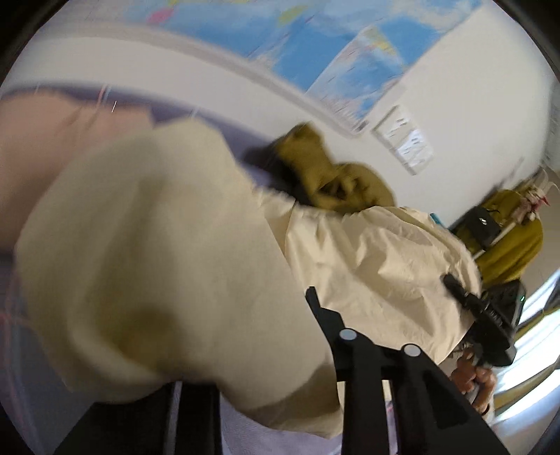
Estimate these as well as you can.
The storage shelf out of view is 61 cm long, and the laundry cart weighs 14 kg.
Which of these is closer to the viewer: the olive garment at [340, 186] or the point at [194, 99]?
the point at [194, 99]

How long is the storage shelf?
The storage shelf is 61 cm long.

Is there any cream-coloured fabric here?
Yes, there is.

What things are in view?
There are black gripper fingers, a cream cloth, a brownish-olive cloth, a peach-coloured cloth, a dark surface and a black device at the right.

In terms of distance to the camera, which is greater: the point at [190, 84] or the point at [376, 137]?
the point at [376, 137]

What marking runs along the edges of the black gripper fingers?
Rows of small pale dots

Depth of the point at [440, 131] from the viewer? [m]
roughly 0.420 meters

